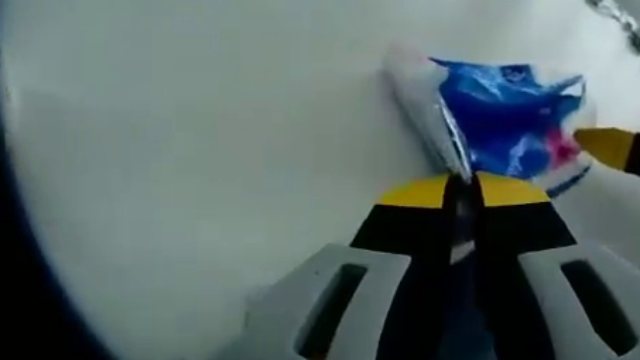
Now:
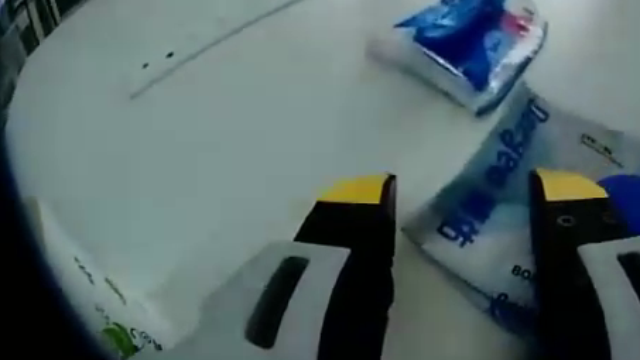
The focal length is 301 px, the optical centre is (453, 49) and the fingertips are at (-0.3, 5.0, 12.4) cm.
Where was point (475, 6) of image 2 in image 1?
[531, 94]
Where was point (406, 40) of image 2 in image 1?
[430, 77]
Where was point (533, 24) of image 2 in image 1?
[576, 159]
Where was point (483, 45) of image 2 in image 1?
[513, 145]
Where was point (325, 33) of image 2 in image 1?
[366, 18]
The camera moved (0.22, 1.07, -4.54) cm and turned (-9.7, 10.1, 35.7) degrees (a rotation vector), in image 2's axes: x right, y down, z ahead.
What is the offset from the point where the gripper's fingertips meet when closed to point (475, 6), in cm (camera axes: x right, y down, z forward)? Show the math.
Match in image 1: (531, 94)
Lens distortion: small
Without the rotation = (531, 94) rotated by (9.7, -10.1, -35.7) degrees = (475, 9)
Parallax in y = 9 - 6 = 3 px, too small to triangulate
Depth by eye ≈ 23.5 cm
Right of the camera = (x - centre x) × depth / focal length = (475 - 453) × 23.5 / 301 = 1.7 cm
Down from the camera = (y - centre y) × depth / focal length = (6 - 49) × 23.5 / 301 = -3.4 cm
Offset = (right, down, depth) - fingertips = (1.7, -3.4, 23.5) - (-0.3, 5.0, 12.4) = (2.0, -8.4, 11.1) cm
If I closed now, would that point be between the fingertips? no
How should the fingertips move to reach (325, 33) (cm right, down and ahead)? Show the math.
Match in image 1: (366, 18)
Lens distortion: too large to triangulate
Depth by eye ≈ 24.5 cm
Right of the camera ≈ -11.2 cm
Down from the camera ≈ -1.4 cm
Offset = (right, down, depth) - fingertips = (-11.2, -1.4, 24.5) - (-0.3, 5.0, 12.4) = (-10.9, -6.4, 12.1) cm
If I closed now, would that point be between the fingertips? no
